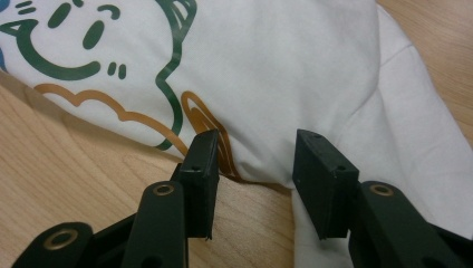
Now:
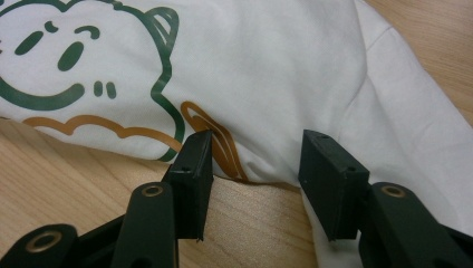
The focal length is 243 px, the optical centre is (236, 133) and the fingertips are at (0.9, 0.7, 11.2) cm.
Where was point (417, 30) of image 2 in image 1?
[440, 51]
